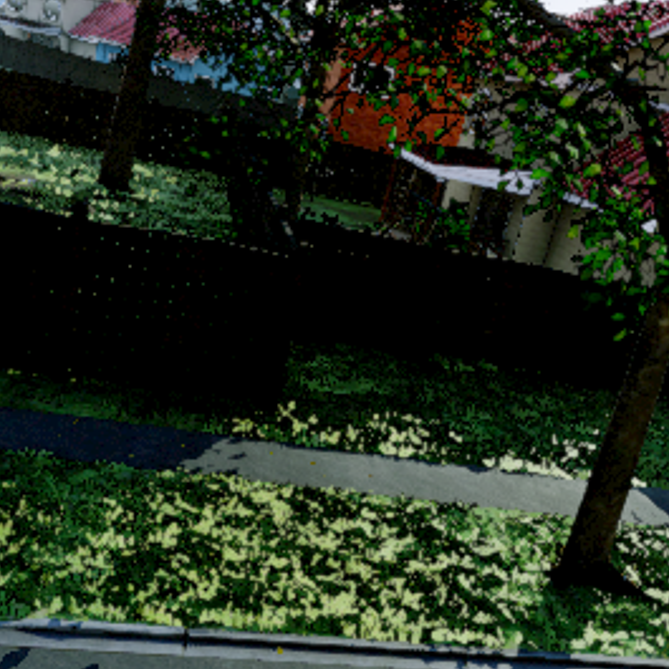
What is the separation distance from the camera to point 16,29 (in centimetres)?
7135

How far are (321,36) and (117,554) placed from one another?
17503 mm

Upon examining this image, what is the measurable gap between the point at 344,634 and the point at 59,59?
57.1 metres

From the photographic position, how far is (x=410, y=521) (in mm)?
10286

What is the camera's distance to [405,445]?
40.2ft

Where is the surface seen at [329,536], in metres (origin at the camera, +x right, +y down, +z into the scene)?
(-0.05, 2.40, 9.54)

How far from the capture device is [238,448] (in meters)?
11.2

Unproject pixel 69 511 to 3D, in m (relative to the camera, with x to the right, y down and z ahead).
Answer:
(-2.90, 1.95, 8.95)

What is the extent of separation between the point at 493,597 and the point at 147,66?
20.9 meters

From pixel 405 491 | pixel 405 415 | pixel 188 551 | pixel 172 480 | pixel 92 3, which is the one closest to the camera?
pixel 188 551

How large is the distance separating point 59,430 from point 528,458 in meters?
7.07

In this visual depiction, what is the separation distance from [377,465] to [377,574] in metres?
2.59

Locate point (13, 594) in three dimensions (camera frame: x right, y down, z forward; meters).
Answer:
(-2.99, 2.44, 7.63)

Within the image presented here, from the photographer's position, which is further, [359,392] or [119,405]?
[359,392]

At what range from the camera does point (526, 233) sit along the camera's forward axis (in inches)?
986

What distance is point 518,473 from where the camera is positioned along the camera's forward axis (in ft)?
40.6

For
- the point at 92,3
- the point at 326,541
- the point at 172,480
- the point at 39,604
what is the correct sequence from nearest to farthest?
the point at 39,604 → the point at 326,541 → the point at 172,480 → the point at 92,3

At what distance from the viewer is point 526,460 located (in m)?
12.8

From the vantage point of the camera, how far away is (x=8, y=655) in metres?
6.95

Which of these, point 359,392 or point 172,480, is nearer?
point 172,480

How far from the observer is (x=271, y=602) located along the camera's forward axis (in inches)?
322

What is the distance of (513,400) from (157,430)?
7.02 metres

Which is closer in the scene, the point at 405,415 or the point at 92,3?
the point at 405,415
